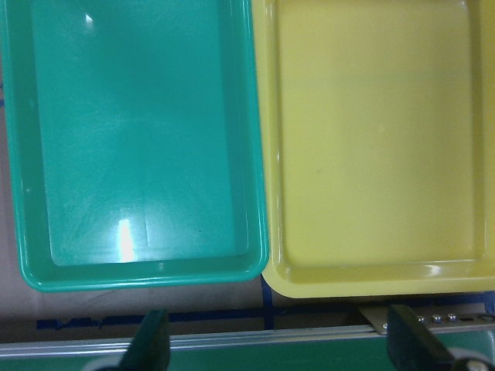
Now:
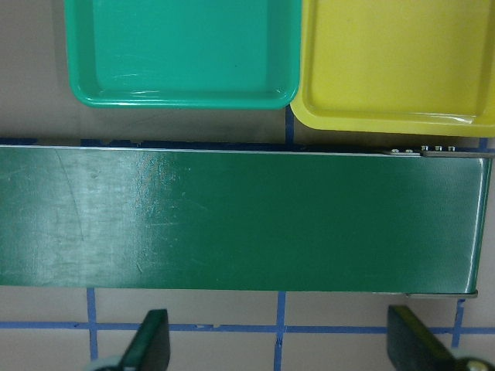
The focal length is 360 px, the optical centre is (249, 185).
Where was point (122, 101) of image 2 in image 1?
[78, 283]
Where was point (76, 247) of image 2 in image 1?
out of view
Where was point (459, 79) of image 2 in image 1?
[449, 222]
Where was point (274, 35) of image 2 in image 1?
[239, 196]
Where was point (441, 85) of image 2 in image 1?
[430, 230]
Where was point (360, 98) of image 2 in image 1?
[342, 252]
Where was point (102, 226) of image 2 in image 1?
out of view
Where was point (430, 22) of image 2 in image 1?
[408, 165]
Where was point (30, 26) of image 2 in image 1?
out of view
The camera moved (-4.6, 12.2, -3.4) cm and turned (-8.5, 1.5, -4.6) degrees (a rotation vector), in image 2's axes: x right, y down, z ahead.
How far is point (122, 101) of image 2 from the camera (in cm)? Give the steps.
Same point in image 1: (78, 283)
Lens distortion: small
With the camera's turn undone = (78, 283) rotated by (8.5, -1.5, 4.6) degrees = (66, 214)
Disparity in y = 214 - 101 = 113 px
Pixels from centre = 214 - 185 = 29 px
Depth = (focal length × move down - pixels from centre × move ahead) / disparity = (360 × 12.2 - 29 × (-3.4)) / 113 = (4392 - (-98.6)) / 113 = 4490.6 / 113 = 39.7 cm
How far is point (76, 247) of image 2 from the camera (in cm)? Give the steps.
Same point in image 1: out of view, so can't triangulate
Estimated depth ≈ 37.6 cm
